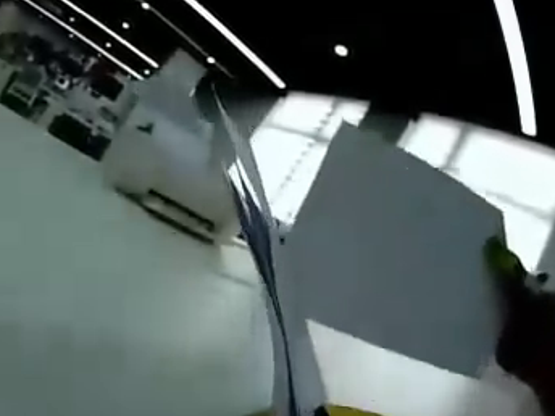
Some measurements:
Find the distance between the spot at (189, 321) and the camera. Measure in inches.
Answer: About 13.2 in
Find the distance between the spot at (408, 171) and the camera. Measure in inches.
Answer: About 13.4 in
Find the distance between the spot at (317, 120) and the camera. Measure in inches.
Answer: About 169.7 in
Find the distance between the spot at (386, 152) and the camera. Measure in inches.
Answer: About 13.4 in
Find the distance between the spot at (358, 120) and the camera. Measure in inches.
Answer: About 152.0 in
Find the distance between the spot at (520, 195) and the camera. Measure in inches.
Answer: About 90.8 in
